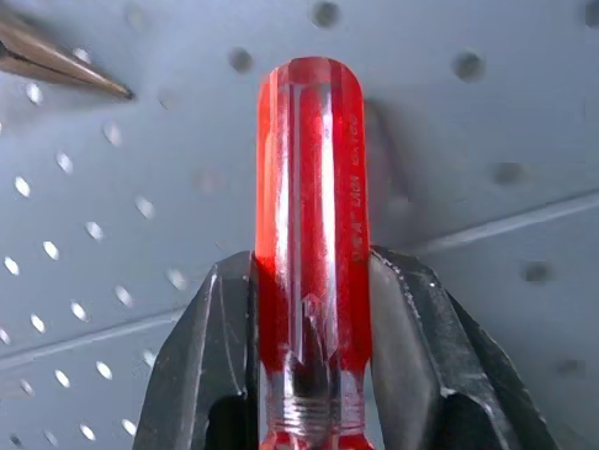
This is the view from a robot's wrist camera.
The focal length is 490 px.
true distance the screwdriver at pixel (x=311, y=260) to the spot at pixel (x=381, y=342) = 2.0 cm
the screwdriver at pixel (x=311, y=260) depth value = 9.3 cm
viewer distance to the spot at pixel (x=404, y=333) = 7.3 cm
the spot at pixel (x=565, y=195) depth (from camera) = 13.7 cm
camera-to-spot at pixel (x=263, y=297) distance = 9.3 cm
